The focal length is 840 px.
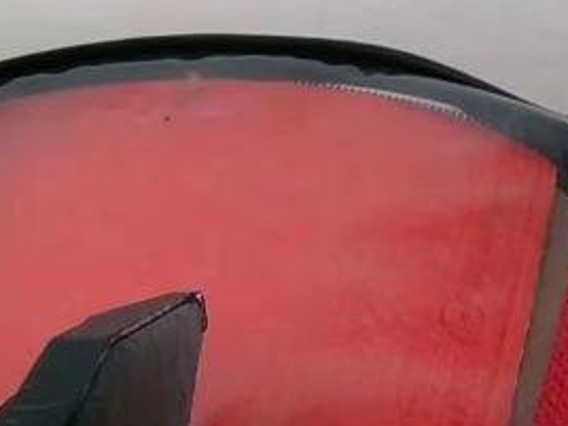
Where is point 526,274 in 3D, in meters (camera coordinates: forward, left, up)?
(0.121, -0.036, -0.009)

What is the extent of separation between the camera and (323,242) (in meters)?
0.135

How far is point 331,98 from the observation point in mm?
160

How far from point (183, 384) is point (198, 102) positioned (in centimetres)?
8.1

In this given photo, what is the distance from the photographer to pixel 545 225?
0.127 meters

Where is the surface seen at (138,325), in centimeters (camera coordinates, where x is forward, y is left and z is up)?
(8.6, 1.4, -1.1)

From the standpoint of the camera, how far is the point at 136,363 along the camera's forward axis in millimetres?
83

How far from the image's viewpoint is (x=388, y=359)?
0.383 feet

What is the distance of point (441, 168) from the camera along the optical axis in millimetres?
140

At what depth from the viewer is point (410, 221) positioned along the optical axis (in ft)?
0.439

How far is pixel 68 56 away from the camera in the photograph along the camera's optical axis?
0.181 m

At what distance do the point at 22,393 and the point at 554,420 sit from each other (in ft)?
0.203

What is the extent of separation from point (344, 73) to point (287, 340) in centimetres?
6.1

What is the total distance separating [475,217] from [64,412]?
0.079m

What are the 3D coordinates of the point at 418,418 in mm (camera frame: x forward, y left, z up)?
(109, -18, -27)

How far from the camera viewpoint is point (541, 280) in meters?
0.120
